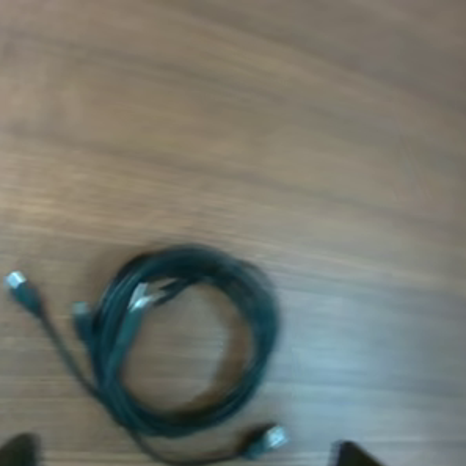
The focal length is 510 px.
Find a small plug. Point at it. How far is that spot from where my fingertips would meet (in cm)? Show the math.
Where the fingertips would meet: at (187, 463), depth ≈ 9.5 cm
Small plug: at (270, 436), depth ≈ 34.2 cm
Forward = object depth - fingertip depth = 34.2 - 9.5 = 24.7 cm
Right of the fingertips ≈ 5.3 cm
Down from the fingertips ≈ 6.9 cm
Distance = sqrt(forward^2 + right^2 + down^2) = sqrt(24.7^2 + 5.3^2 + 6.9^2) = 26.2 cm
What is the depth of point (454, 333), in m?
0.422
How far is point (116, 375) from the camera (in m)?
0.297
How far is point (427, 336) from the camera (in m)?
0.409
